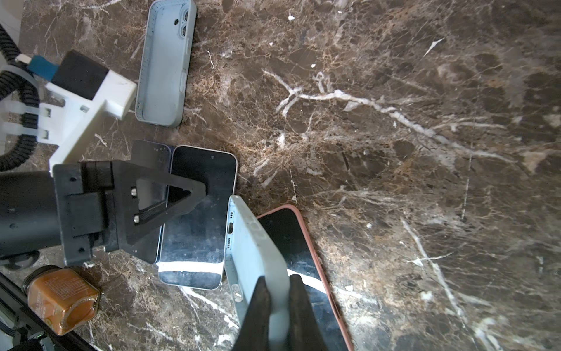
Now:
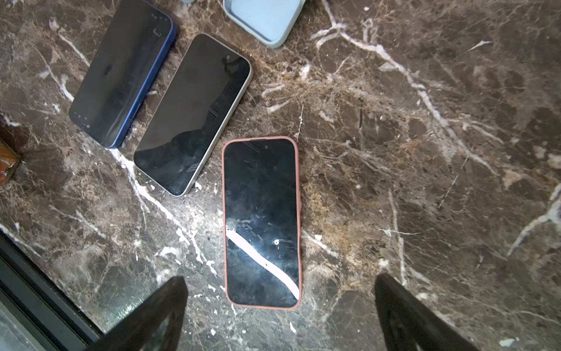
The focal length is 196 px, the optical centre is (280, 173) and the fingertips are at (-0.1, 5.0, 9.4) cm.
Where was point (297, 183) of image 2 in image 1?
[309, 243]
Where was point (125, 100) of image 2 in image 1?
[153, 219]
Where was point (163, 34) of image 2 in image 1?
[165, 159]
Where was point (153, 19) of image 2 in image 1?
[156, 151]
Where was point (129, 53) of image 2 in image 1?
[147, 183]
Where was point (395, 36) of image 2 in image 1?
[348, 75]
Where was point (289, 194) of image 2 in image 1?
[305, 255]
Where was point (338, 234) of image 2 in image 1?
[367, 279]
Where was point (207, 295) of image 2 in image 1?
out of view
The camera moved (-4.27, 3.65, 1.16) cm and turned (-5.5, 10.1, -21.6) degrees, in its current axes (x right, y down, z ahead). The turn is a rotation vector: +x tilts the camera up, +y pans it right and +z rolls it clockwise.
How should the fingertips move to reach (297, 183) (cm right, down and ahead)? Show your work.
In image 1: (309, 243)
Lens distortion: small
Without the rotation = (309, 243) rotated by (5.5, -10.1, 21.6) degrees = (251, 222)
Disparity in x = 251 - 297 = -46 px
Pixels from centre = 251 - 280 = -29 px
Depth = (focal length · move right - pixels from centre · move ahead) / disparity = (196 · (-4.27) - (-29) · 1.16) / (-46) = (-836.92 - (-33.64)) / (-46) = -803.28 / (-46) = 17.5 cm
Right of the camera = (x - centre x) · depth / focal length = (297 - 280) · 17.5 / 196 = 1.5 cm
Down from the camera = (y - centre y) · depth / focal length = (183 - 173) · 17.5 / 196 = 0.9 cm
Offset = (right, down, depth) - fingertips = (1.5, 0.9, 17.5) - (-0.1, 5.0, 9.4) = (1.6, -4.1, 8.1) cm
Is that point where the fingertips would close? no
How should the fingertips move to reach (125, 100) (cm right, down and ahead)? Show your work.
In image 1: (153, 219)
Lens distortion: small, but non-square pixels can throw off triangulation
Estimated depth ≈ 21.0 cm
Right of the camera ≈ -16.6 cm
Down from the camera ≈ -7.3 cm
Offset = (right, down, depth) - fingertips = (-16.6, -7.3, 21.0) - (-0.1, 5.0, 9.4) = (-16.5, -12.3, 11.6) cm
Is that point where the fingertips would close? no
